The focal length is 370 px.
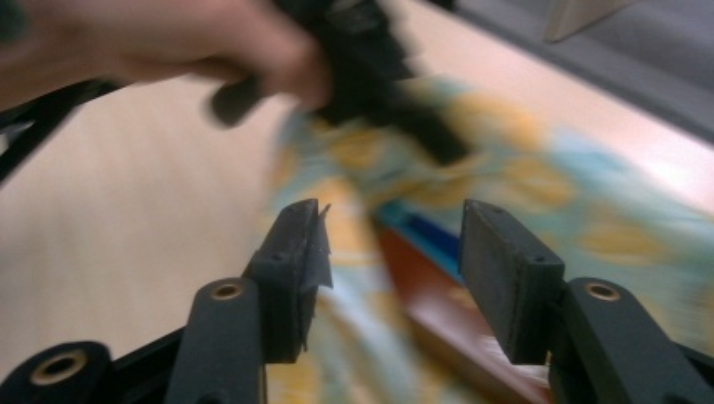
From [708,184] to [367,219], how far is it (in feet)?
0.96

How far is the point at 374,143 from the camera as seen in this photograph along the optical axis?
0.866ft

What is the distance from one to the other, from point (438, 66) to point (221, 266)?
319mm

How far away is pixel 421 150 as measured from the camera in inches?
8.47

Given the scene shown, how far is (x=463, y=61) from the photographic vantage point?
0.42m

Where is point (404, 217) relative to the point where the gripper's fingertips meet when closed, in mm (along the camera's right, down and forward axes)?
(25, 5, 143)

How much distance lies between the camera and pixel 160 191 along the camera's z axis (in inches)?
13.31

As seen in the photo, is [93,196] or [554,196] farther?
[93,196]

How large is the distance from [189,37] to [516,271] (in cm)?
15.1

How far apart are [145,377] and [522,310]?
71 mm

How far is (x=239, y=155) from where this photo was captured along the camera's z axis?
35.8 centimetres

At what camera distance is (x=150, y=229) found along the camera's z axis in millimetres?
313

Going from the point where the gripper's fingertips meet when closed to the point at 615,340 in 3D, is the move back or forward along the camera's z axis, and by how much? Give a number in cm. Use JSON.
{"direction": "back", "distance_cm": 5.7}

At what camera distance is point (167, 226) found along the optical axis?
0.31 m

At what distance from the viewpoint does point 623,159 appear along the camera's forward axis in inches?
12.85

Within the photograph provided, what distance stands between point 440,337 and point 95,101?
455 millimetres

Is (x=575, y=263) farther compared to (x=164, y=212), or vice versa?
(x=164, y=212)

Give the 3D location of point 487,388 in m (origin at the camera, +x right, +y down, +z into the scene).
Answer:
(0.075, 0.107, 0.208)

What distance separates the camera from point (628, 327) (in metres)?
0.06

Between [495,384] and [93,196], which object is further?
[93,196]

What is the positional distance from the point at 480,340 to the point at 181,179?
0.29m

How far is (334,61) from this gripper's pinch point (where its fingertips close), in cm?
8.5

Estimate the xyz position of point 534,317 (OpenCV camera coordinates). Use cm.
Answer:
(3.6, 2.3, 7.3)

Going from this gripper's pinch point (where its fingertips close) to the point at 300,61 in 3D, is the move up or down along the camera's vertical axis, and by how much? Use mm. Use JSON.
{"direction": "up", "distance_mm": 65}

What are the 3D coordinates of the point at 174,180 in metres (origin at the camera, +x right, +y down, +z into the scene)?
(-0.172, -0.019, 0.345)
